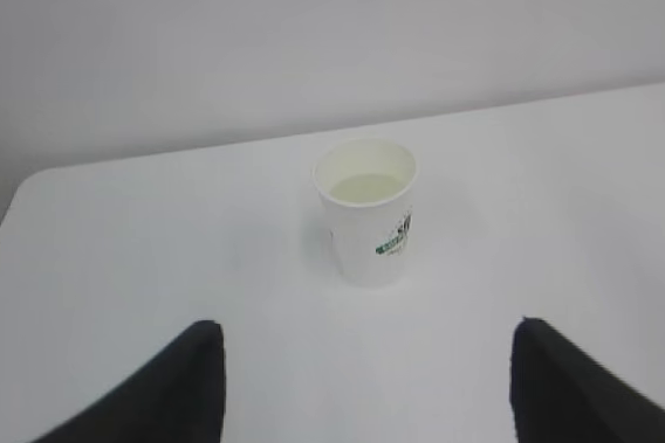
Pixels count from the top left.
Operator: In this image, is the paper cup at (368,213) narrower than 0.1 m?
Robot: Yes
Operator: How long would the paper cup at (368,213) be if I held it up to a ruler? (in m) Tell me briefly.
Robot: The estimated length of the paper cup at (368,213) is 0.13 m.
